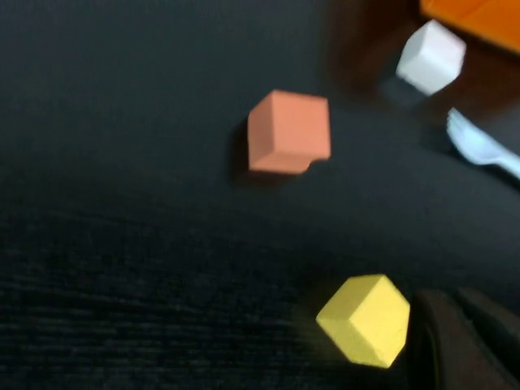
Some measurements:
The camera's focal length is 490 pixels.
How much jaw opening does the yellow cube at (366, 316) require? Give it in cm.
Answer:
5.1 cm
